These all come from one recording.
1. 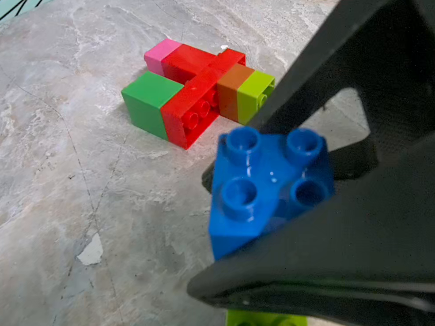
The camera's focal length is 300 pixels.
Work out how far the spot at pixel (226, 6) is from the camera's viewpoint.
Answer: Roughly 416 mm
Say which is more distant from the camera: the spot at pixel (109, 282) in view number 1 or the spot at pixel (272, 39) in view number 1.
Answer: The spot at pixel (272, 39) in view number 1
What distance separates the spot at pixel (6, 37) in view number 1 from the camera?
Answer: Roughly 395 mm
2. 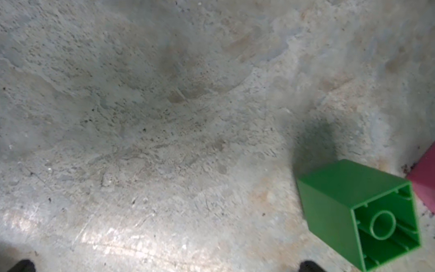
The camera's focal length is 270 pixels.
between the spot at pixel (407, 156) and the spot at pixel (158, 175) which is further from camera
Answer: The spot at pixel (407, 156)
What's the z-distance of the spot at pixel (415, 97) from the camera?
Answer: Roughly 193 mm
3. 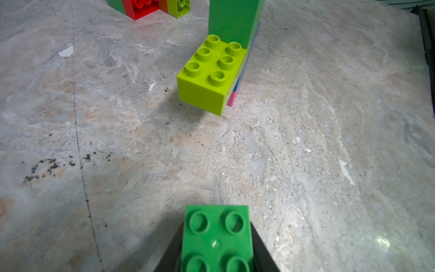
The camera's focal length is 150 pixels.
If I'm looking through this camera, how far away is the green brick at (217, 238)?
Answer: Roughly 68 mm
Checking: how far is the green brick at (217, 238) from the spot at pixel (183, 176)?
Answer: Roughly 60 mm
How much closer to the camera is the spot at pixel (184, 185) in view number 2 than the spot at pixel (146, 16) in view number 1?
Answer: 258 mm
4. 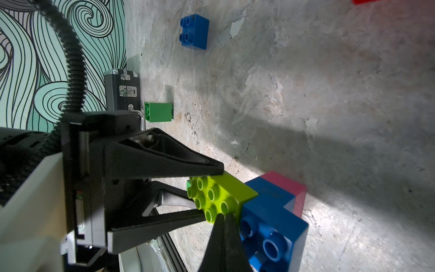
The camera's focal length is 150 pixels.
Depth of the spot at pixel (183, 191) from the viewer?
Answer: Roughly 151 mm
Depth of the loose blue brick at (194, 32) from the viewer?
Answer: Roughly 186 mm
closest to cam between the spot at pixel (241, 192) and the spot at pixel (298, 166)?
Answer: The spot at pixel (241, 192)
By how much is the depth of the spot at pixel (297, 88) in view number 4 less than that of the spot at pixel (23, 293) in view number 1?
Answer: 71 mm
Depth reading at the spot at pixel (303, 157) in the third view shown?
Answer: Roughly 140 mm
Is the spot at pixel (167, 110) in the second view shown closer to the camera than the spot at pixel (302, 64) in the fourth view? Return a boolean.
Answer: False
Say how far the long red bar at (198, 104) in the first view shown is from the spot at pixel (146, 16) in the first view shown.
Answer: Roughly 216 mm
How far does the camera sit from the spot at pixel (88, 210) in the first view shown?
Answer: Roughly 225 mm
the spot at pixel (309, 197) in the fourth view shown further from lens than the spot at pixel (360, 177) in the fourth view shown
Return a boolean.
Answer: True
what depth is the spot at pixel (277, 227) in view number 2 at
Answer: Roughly 177 mm
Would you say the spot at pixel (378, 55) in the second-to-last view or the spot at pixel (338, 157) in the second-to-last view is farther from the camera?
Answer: The spot at pixel (378, 55) in the second-to-last view
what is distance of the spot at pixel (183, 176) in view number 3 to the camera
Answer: Roughly 121 mm
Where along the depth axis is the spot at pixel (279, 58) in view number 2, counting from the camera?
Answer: Roughly 159 mm
